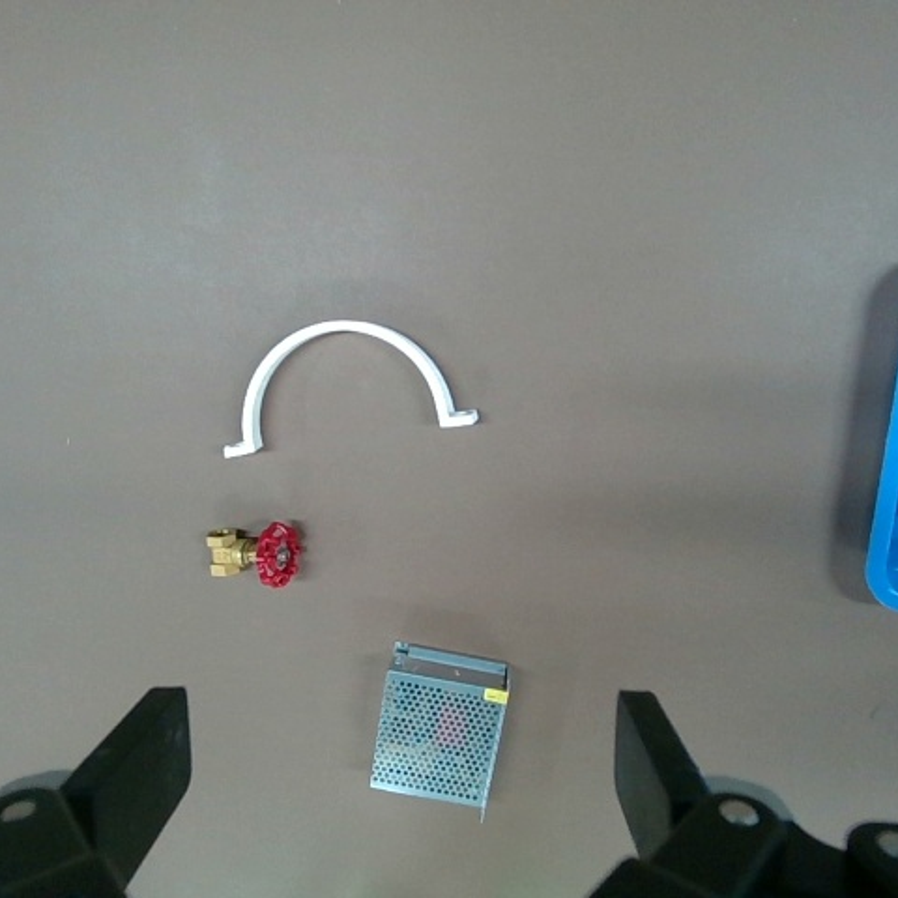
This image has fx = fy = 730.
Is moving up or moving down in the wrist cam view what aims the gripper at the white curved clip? up
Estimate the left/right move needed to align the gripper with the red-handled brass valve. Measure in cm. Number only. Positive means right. -12.5
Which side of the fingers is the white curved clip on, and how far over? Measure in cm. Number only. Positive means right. -14.2
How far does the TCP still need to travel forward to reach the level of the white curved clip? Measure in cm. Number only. 40.4
